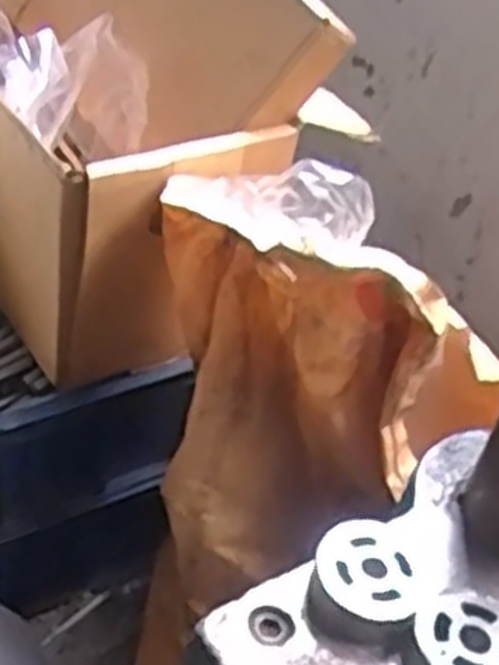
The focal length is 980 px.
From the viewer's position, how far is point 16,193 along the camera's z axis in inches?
27.37

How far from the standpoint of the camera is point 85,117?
767 millimetres

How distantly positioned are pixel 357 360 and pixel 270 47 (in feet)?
0.725

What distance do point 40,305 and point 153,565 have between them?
0.310m

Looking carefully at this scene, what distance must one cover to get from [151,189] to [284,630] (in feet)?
1.048

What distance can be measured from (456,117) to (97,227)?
0.686m

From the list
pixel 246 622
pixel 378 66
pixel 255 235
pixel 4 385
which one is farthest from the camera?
pixel 378 66

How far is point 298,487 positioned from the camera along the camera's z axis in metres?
0.723

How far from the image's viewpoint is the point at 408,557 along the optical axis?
0.469 m

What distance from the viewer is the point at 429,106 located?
123.8 cm

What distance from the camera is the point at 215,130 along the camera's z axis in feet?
2.275

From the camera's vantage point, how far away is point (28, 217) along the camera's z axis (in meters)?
0.693

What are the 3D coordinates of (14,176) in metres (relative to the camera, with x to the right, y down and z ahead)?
(-0.166, -0.111, 0.684)

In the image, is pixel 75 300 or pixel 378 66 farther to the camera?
pixel 378 66

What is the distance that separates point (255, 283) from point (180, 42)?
191mm

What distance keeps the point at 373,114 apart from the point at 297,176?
0.730 meters

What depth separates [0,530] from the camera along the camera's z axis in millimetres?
778

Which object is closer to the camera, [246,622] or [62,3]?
[246,622]

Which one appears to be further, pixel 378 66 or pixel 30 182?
pixel 378 66

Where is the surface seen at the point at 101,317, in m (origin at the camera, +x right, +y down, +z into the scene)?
(-0.111, -0.012, 0.727)

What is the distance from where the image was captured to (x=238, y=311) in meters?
0.681

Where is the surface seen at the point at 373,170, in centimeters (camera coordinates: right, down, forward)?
(16.1, -21.3, 131.7)

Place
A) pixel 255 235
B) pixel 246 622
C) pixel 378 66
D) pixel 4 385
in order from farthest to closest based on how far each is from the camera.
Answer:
pixel 378 66, pixel 4 385, pixel 255 235, pixel 246 622
